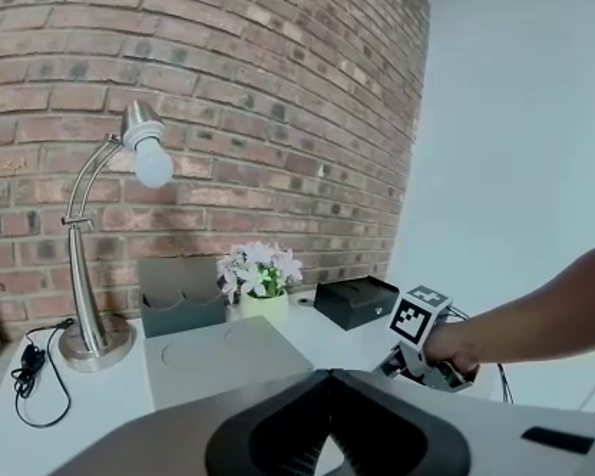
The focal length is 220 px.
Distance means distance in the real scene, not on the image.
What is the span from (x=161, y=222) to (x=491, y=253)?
1075mm

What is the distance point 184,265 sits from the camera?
427 mm

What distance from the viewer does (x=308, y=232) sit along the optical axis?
691mm

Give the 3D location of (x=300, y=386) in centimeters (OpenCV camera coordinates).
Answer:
(0.0, 6.2, 7.8)

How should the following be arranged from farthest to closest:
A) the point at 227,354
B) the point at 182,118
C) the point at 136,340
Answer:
the point at 182,118 > the point at 136,340 > the point at 227,354

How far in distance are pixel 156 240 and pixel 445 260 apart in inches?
40.06

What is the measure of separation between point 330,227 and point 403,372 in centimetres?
52.7

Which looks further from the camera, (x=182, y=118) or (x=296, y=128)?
(x=296, y=128)

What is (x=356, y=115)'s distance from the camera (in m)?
0.684

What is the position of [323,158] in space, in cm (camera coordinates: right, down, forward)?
(7.5, -24.6, 65.3)

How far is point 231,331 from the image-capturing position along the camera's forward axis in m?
0.385

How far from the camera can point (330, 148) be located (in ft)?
2.168

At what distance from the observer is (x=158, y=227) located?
44.6 centimetres

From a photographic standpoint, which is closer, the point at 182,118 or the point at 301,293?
the point at 182,118

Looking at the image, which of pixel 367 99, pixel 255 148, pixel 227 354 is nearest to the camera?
pixel 227 354

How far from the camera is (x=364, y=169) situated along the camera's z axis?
76.9 centimetres

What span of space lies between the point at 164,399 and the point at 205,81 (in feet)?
1.935

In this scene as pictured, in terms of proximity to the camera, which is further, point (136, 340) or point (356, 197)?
point (356, 197)

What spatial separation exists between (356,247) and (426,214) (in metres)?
0.384

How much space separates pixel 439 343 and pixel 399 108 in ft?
3.060

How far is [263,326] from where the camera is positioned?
41.9 cm

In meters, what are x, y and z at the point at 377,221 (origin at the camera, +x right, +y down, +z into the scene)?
(0.341, -0.076, 0.887)

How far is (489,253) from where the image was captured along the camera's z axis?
65.7 centimetres
